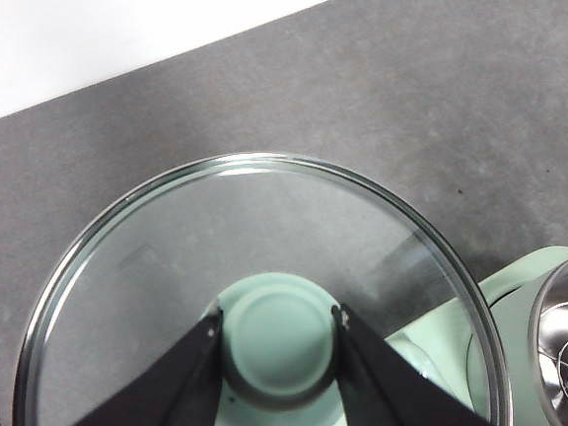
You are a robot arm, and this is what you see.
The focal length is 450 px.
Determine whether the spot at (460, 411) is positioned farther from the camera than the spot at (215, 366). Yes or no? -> No.
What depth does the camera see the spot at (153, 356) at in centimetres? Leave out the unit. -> 37.6
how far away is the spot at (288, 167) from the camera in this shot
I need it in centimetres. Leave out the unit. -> 17.4
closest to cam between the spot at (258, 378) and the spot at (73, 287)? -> spot at (258, 378)
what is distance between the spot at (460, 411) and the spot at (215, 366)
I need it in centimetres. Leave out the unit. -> 5.4
